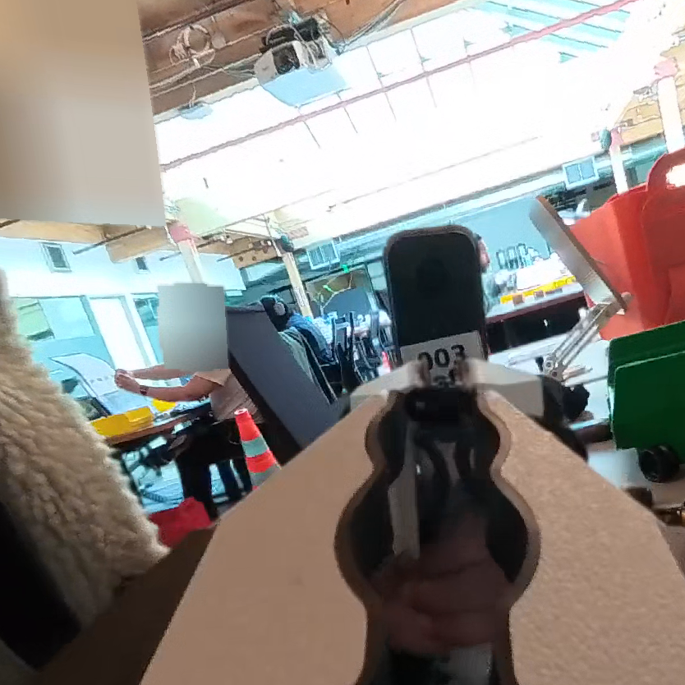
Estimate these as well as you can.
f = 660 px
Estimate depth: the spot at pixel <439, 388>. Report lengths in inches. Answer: About 6.3 in.
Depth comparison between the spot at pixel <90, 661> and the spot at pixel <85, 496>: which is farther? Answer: The spot at pixel <85, 496> is further away.
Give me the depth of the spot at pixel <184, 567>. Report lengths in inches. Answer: 3.5 in, roughly.
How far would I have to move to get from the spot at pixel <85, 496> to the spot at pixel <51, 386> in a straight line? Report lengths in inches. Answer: Estimated: 2.3 in.
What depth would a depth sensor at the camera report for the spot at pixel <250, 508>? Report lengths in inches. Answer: I'd say 3.9 in.
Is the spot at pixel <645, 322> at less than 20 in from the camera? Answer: Nope.
